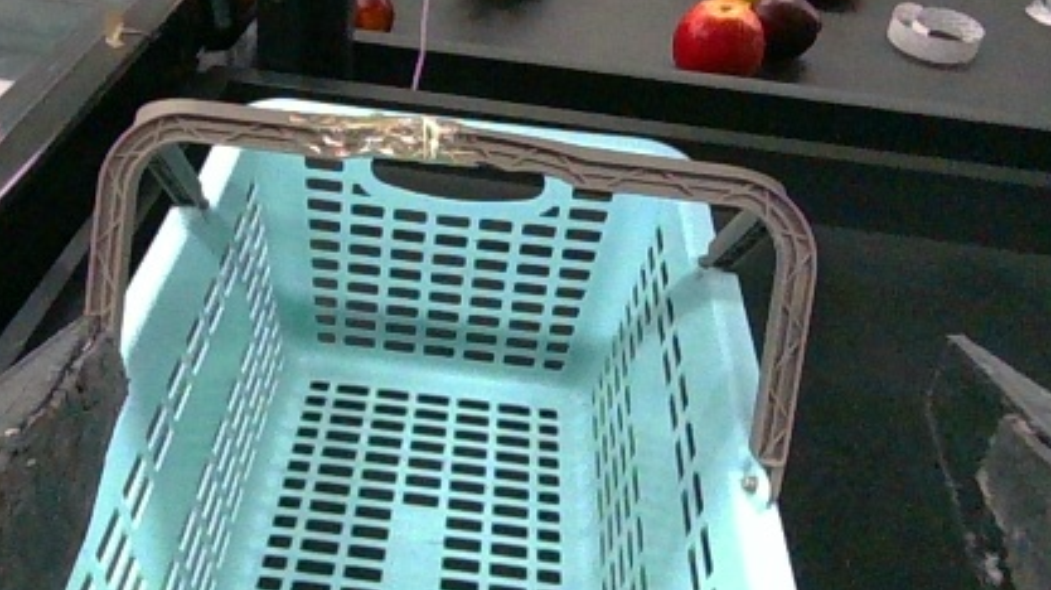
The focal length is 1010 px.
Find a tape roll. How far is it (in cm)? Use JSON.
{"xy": [933, 34], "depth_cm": 123.5}
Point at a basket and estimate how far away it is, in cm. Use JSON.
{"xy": [439, 482], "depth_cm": 63.8}
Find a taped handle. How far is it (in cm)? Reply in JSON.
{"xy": [177, 122], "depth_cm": 40.6}
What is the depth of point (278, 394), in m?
0.682
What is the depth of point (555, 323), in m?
0.688
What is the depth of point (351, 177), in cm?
64.9
